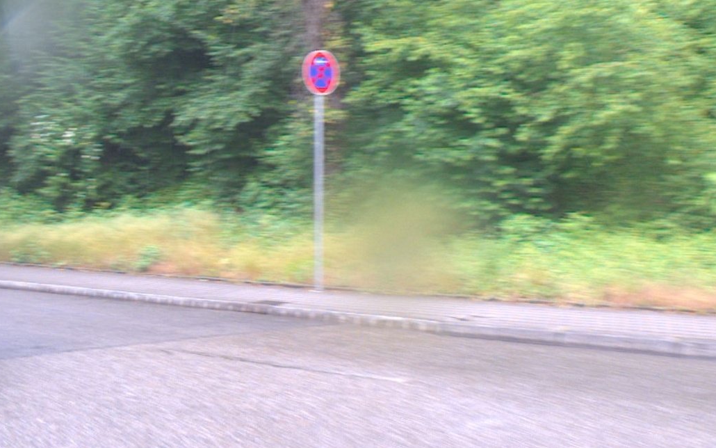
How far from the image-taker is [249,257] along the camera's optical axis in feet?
57.1

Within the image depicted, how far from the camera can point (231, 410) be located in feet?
25.6

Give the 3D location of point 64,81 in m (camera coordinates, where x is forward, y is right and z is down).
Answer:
(26.48, -6.84, -3.18)

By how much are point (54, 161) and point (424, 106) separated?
11.2 m

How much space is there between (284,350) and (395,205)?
9068 mm

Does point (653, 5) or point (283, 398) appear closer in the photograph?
point (283, 398)

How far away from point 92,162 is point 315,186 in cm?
624

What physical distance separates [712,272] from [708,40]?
7.92m

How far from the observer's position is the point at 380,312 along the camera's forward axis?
13.6 meters

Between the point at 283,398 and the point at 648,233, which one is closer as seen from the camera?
the point at 283,398

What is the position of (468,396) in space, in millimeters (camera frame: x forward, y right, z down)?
(8393, 826, 1223)

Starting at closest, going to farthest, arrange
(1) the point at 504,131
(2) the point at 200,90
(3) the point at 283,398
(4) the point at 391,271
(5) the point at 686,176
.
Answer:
(3) the point at 283,398 → (4) the point at 391,271 → (1) the point at 504,131 → (5) the point at 686,176 → (2) the point at 200,90

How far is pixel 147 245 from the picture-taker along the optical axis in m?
19.3

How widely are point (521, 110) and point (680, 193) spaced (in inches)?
101

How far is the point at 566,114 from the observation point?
52.5ft

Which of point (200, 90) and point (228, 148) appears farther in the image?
point (200, 90)

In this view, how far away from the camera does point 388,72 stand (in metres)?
19.9

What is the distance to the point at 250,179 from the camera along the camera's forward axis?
23260 millimetres

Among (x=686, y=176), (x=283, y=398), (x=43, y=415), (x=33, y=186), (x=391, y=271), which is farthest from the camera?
(x=33, y=186)

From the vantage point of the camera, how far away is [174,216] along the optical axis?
2223 cm

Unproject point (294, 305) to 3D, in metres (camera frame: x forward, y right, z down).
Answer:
(14.49, -0.81, 1.00)

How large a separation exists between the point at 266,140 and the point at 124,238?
4.45 meters

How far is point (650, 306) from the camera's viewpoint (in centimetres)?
1275
